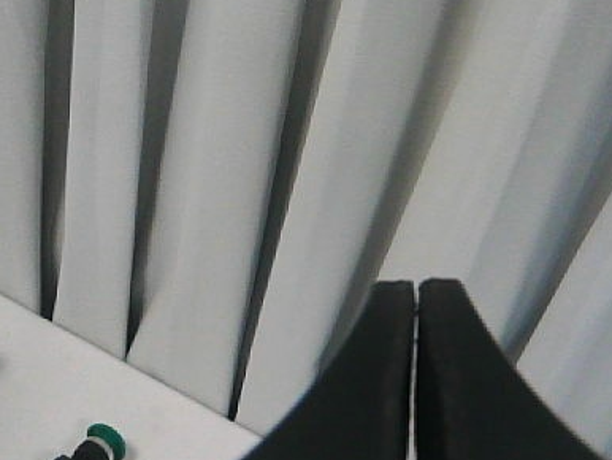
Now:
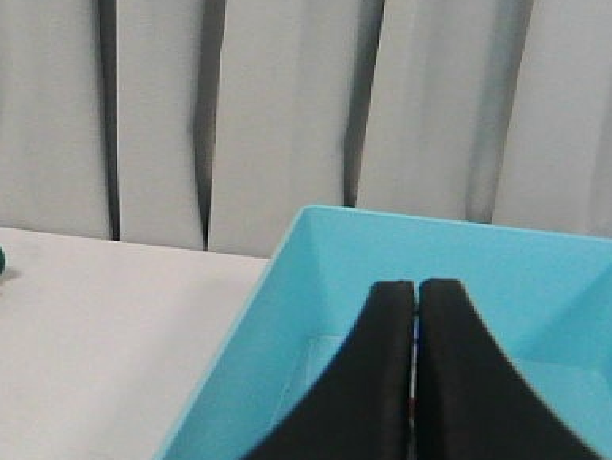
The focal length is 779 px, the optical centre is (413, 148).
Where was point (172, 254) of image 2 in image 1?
hidden
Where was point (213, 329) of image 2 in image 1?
out of view
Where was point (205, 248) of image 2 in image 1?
hidden
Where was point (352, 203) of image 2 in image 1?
out of view
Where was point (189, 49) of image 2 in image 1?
[331, 305]
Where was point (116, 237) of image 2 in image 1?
[231, 412]
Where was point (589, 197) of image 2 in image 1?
out of view
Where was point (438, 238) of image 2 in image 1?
out of view
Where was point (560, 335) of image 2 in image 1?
out of view
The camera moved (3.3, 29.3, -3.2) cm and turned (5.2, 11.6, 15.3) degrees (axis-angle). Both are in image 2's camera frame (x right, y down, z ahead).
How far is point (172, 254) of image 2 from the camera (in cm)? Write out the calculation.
In image 1: hidden, so can't triangulate
Depth ≈ 68.6 cm
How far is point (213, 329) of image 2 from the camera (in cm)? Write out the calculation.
In image 1: out of view, so can't triangulate
Depth ≈ 58.1 cm
